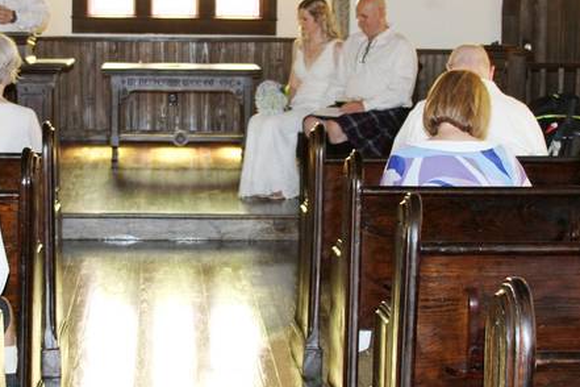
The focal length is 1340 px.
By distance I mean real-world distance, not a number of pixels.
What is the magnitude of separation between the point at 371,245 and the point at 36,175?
1114 millimetres

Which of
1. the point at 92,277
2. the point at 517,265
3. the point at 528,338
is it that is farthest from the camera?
the point at 92,277

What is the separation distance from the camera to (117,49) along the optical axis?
12.5 metres

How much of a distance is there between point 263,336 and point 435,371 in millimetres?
2394

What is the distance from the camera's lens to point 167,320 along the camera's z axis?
5.97 m

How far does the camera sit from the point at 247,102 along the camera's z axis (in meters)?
11.2

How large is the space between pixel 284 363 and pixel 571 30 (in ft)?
22.1

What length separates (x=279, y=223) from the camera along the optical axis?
314 inches

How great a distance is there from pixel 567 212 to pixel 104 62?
8767 mm

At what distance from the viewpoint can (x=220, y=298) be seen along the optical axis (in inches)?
254

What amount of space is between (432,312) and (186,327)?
104 inches

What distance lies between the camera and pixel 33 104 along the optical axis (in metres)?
7.91

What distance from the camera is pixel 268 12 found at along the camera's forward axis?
42.0ft

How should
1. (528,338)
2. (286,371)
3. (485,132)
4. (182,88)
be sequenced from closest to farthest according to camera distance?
(528,338)
(485,132)
(286,371)
(182,88)

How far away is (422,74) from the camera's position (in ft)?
33.5

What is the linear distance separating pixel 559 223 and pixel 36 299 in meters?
1.78

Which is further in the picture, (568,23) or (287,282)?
(568,23)

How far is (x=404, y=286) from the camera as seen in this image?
3.31 meters

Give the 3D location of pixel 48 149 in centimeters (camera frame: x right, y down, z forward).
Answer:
(-90, -16, 497)

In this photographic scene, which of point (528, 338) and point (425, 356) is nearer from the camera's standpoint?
point (528, 338)

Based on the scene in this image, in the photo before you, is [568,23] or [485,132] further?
[568,23]

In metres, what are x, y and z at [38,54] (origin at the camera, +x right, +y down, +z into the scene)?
(-2.38, -1.31, 12.56)

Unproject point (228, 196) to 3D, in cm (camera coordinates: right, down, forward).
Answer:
(-41, 2, 879)
